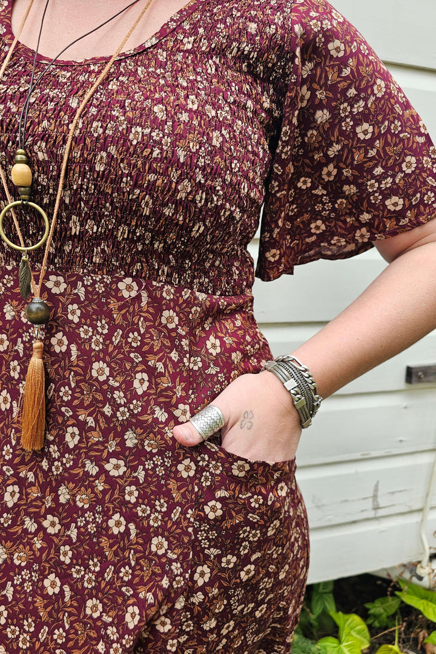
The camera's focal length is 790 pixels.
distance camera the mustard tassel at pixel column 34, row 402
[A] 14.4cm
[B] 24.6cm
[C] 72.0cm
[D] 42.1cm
C
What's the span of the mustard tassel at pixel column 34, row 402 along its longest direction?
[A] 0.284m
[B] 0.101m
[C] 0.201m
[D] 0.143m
B
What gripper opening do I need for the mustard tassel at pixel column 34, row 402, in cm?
1.9cm
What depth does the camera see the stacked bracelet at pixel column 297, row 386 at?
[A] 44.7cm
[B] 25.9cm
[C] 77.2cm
C
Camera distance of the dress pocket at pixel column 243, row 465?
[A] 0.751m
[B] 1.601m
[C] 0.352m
A
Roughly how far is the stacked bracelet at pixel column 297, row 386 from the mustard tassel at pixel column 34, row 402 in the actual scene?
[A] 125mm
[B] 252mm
B
